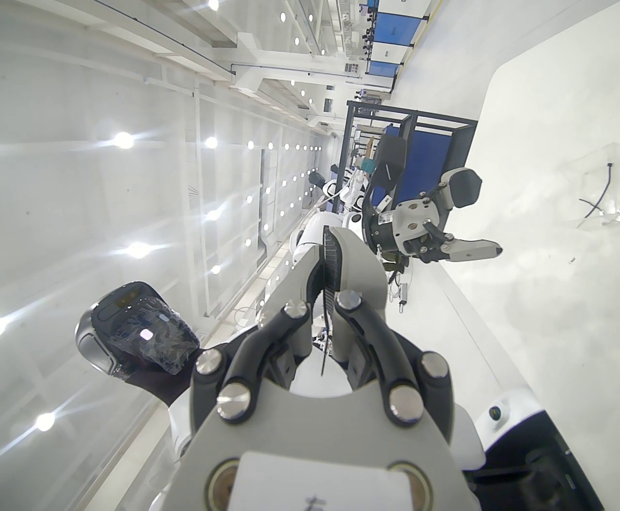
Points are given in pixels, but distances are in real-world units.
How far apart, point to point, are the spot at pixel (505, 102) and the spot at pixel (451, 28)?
That's roughly 369.6cm.
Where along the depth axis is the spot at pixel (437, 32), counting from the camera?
Roughly 351.8cm from the viewpoint.
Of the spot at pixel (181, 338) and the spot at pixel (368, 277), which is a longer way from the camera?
The spot at pixel (181, 338).
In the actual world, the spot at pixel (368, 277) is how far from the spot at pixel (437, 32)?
It's about 515.9cm.
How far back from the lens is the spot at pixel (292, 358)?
Estimated at 8.6cm.
